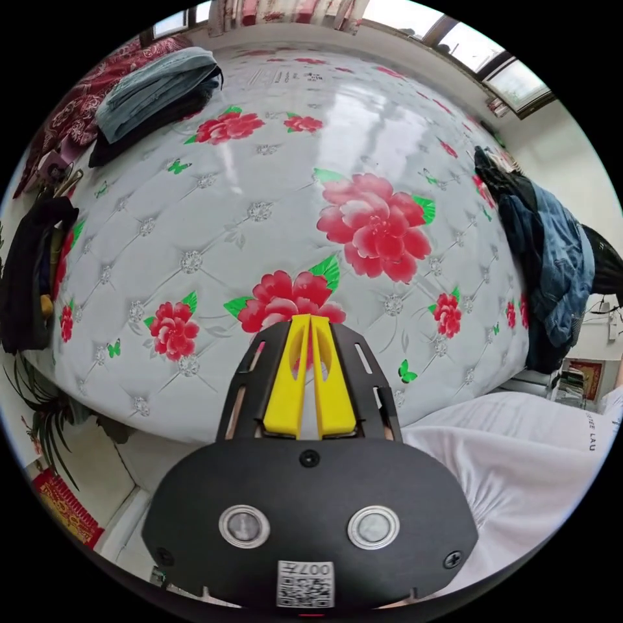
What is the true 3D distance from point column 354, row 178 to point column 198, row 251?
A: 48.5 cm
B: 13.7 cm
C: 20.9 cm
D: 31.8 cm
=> D
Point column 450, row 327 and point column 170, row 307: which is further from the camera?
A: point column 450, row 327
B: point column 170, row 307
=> A
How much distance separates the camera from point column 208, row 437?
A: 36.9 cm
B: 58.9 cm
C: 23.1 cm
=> C
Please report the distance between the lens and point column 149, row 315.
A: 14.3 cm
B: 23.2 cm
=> B
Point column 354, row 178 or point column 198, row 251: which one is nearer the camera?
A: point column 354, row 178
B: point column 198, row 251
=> B
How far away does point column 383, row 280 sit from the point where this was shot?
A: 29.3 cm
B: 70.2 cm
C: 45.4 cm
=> A
